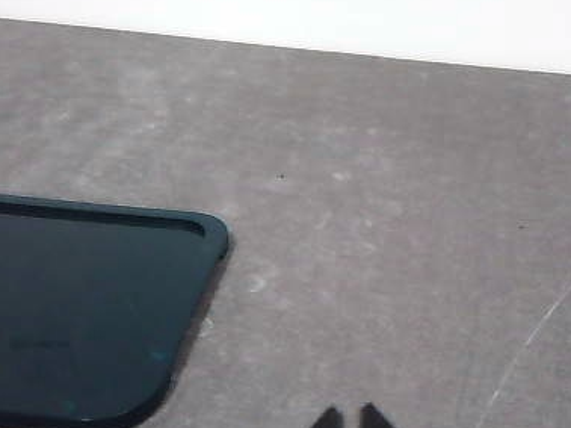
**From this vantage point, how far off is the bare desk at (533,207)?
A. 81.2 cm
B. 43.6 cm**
B

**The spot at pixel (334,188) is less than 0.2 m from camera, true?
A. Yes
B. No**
B

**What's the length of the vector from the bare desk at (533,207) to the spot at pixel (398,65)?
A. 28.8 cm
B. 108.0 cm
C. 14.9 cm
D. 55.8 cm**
A

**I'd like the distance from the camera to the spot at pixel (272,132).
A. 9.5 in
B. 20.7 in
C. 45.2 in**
B

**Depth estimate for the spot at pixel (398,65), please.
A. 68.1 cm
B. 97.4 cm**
A

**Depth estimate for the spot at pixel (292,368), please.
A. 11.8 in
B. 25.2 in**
A

